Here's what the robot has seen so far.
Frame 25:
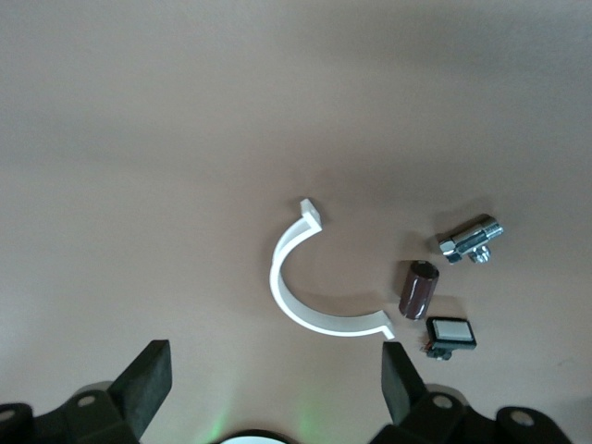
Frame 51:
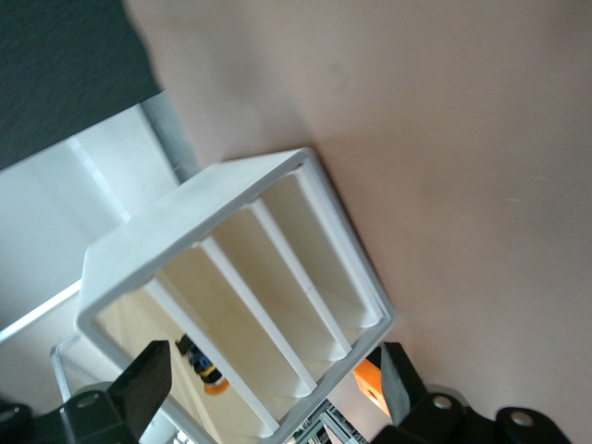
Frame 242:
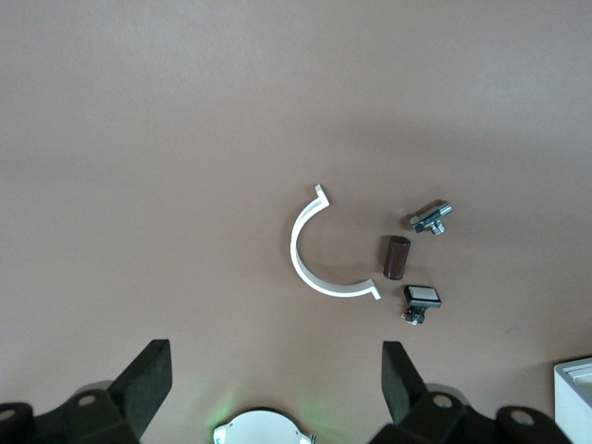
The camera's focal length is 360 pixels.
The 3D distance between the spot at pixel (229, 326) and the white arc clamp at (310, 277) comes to 0.170 m.
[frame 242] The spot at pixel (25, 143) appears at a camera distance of 0.488 m.
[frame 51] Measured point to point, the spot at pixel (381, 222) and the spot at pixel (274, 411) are 0.271 m apart.
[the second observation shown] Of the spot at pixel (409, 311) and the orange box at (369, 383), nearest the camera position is the spot at pixel (409, 311).
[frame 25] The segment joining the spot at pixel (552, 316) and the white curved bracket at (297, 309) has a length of 0.301 m.
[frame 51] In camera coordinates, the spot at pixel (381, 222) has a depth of 0.400 m.
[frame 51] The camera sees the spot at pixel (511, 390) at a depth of 0.394 m.
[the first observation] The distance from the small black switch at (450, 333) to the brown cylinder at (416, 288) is 0.090 m.
